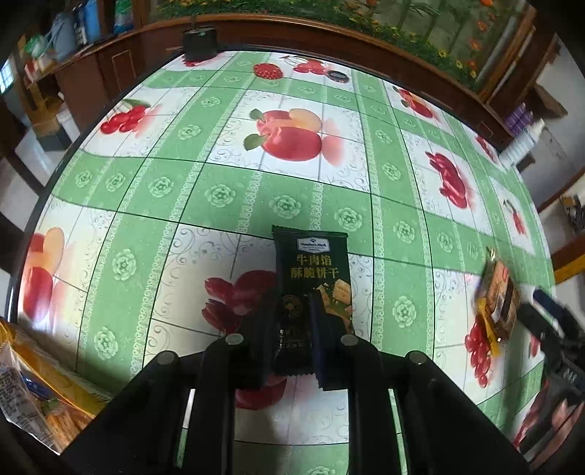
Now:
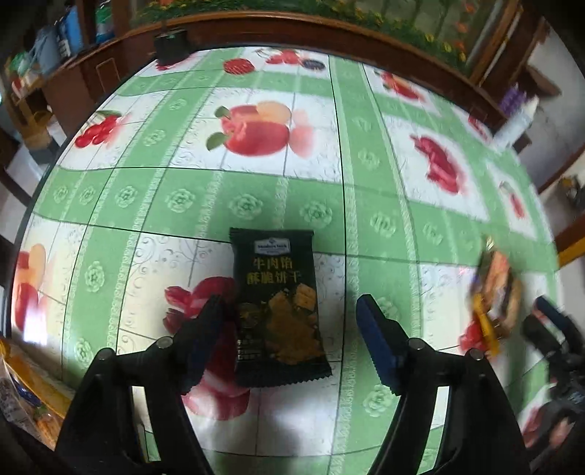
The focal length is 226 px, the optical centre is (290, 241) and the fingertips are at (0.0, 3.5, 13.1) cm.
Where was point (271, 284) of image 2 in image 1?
[312, 279]
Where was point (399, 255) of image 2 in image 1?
[417, 260]
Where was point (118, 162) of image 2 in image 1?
[150, 152]
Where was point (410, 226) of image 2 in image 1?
[426, 235]
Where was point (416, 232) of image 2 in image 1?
[431, 241]
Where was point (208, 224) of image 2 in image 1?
[249, 221]
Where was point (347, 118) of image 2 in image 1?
[371, 131]
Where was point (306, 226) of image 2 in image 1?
[340, 229]
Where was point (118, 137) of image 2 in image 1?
[148, 127]
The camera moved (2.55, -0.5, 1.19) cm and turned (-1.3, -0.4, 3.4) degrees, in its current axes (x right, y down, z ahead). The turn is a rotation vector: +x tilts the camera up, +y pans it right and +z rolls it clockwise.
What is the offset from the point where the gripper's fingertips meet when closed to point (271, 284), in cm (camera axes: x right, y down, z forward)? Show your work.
Same point in image 1: (312, 279)
Lens distortion: small
Without the rotation = (312, 279) rotated by (1.3, 0.4, -3.4) degrees = (316, 272)
Parallax in x = 316 - 271 = 45 px
Pixels from centre = 316 - 290 = 26 px
Depth = (focal length × move right - pixels from centre × move ahead) / parallax = (226 × 2.55 - 26 × 1.19) / 45 = (576.3 - 30.94) / 45 = 545.36 / 45 = 12.1 cm
Right of the camera = (x - centre x) × depth / focal length = (271 - 290) × 12.1 / 226 = -1.0 cm
Down from the camera = (y - centre y) × depth / focal length = (284 - 241) × 12.1 / 226 = 2.3 cm
Offset = (right, down, depth) - fingertips = (-1.0, 2.3, 12.1) - (0.0, 3.5, 13.1) = (-1.0, -1.2, -1.0) cm
Would closing now pinch that exact spot? maybe
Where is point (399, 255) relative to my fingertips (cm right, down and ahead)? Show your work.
Same point in image 1: (417, 260)
Lens distortion: too large to triangulate
Depth by eye ≈ 14.7 cm
Right of the camera ≈ 7.8 cm
Down from the camera ≈ 1.0 cm
Offset = (right, down, depth) - fingertips = (7.8, 1.0, 14.7) - (0.0, 3.5, 13.1) = (7.8, -2.5, 1.6) cm
Would closing now pinch that exact spot? no
